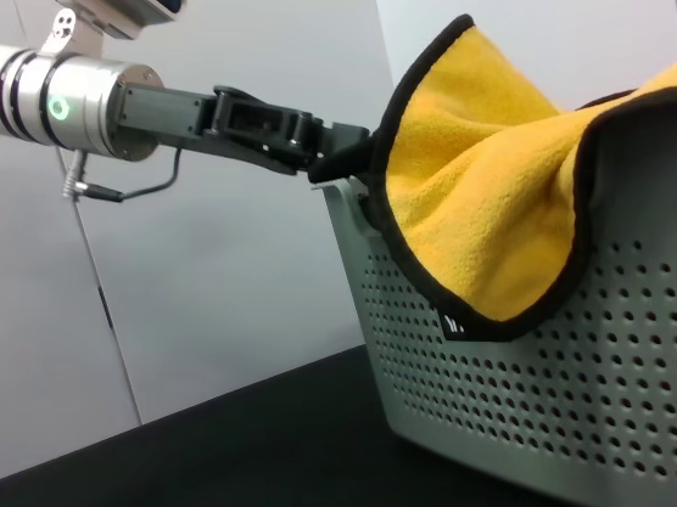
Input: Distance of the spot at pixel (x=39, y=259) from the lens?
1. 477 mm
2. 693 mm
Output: 2
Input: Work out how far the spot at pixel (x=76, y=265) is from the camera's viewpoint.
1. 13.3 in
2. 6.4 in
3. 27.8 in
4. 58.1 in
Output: 3
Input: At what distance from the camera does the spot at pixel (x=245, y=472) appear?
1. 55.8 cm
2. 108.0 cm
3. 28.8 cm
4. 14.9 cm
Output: 1
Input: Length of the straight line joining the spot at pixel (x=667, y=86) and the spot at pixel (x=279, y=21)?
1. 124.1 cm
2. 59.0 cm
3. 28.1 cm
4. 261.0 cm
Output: 2
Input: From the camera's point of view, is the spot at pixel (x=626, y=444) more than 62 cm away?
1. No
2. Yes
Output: 1
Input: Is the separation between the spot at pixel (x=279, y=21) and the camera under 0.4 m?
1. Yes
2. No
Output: 2
